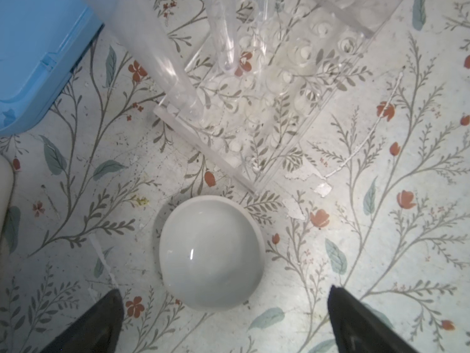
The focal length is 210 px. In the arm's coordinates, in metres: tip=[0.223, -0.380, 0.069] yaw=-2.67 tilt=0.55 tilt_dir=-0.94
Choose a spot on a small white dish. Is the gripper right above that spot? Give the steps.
Small white dish: pixel (210, 252)
Going straight down, the gripper lands at: (230, 268)
Gap right in the image ≈ -0.013 m
Gap up in the image ≈ 0.009 m
Image right, in the arm's axes = (cos(yaw), sin(yaw)) = (cos(-2.67), sin(-2.67)) = (-0.891, -0.454)
Image up, in the arm's axes = (-sin(yaw), cos(yaw)) = (0.454, -0.891)
Move = gap right × image right + gap up × image up = -0.013 × (-0.891, -0.454) + 0.009 × (0.454, -0.891) = (0.016, -0.002) m
Target = tip + move = (0.223, -0.380) + (0.016, -0.002) = (0.239, -0.382) m
Distance to move = √(0.016² + (-0.002)²) = 0.016 m
Lined up (within 0.02 m)? 0.016 < 0.02, so yes
